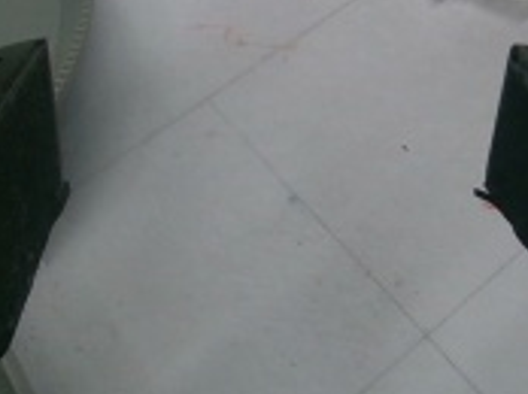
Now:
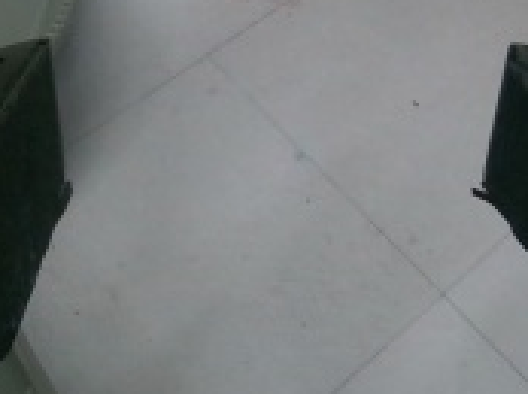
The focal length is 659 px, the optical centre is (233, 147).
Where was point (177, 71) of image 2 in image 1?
[177, 114]
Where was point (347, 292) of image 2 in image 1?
[334, 332]
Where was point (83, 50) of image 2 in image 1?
[89, 93]
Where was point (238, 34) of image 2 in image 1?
[236, 79]
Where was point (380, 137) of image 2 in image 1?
[370, 181]
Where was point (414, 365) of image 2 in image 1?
out of view
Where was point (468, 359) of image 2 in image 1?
out of view
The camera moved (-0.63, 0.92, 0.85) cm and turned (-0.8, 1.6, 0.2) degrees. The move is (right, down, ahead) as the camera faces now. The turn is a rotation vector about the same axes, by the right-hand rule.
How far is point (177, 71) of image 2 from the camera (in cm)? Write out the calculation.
In image 1: (177, 114)
Lens distortion: small
Corrected for the turn = (177, 114) rotated by (0.8, -1.6, -0.2) degrees = (158, 105)
Parallax in y = 105 - 71 = 34 px
Pixels from centre = 105 - 147 = -42 px
Depth = (focal length × move down - pixels from centre × move ahead) / parallax = (659 × 0.92 - (-42) × 0.85) / 34 = (606.28 - (-35.7)) / 34 = 641.98 / 34 = 18.9 cm
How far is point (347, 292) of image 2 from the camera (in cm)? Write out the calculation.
In image 1: (334, 332)
Lens distortion: small
Corrected for the turn = (334, 332) rotated by (0.8, -1.6, -0.2) degrees = (316, 321)
Parallax in x = 316 - 347 = -31 px
Pixels from centre = 316 - 233 = 83 px
Depth = (focal length × move right - pixels from centre × move ahead) / parallax = (659 × (-0.63) - 83 × 0.85) / (-31) = (-415.17 - 70.55) / (-31) = -485.72 / (-31) = 15.7 cm
